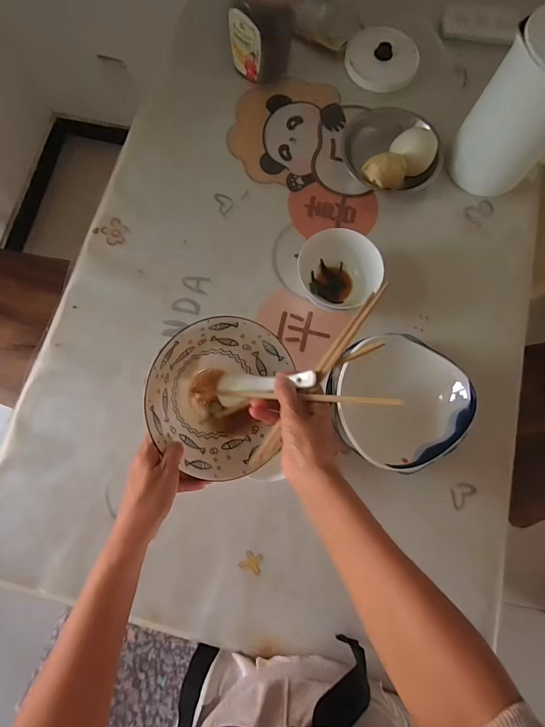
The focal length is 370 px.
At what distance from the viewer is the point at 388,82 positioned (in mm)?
769

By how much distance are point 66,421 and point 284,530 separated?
15.04 inches

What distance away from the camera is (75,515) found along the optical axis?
22.41 inches

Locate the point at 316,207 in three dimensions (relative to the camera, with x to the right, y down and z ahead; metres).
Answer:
(0.084, -0.296, 0.702)

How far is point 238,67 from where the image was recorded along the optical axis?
746mm

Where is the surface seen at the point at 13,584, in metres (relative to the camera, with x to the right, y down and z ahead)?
(-0.384, 0.327, 0.549)

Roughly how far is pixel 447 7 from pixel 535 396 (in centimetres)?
98.4

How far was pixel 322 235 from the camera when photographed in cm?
61.2

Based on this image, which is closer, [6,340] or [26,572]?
[26,572]

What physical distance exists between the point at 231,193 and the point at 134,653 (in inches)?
39.08

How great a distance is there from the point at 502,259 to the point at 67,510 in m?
0.869

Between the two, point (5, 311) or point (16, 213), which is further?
point (16, 213)

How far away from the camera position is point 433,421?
562 millimetres

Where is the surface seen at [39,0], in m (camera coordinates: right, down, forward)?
(-0.666, -1.036, 1.059)

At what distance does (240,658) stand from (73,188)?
1.710m

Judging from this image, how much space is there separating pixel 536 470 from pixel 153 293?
115.6 centimetres

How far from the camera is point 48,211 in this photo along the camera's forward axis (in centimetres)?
149.3

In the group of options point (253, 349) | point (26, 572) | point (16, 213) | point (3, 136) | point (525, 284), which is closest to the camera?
point (253, 349)

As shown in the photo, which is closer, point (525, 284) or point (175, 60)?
point (525, 284)

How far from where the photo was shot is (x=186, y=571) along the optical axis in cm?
56.1

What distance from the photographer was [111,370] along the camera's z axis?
1.990 feet

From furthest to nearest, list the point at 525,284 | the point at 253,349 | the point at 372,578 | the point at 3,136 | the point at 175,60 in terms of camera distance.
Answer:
the point at 3,136 > the point at 175,60 > the point at 525,284 > the point at 253,349 > the point at 372,578

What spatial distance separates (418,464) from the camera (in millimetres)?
530
